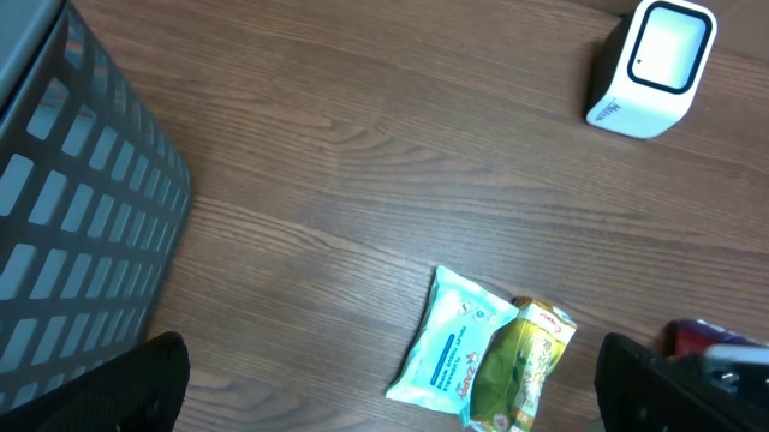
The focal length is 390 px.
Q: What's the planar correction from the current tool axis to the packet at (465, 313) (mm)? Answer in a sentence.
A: Aligning the claw with the packet at (465, 313) in the end effector's frame takes 75 mm to the right and 174 mm down.
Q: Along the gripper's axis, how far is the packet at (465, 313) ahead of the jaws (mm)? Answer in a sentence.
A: For the fingertips to be even with the packet at (465, 313), the arm must advance 224 mm.
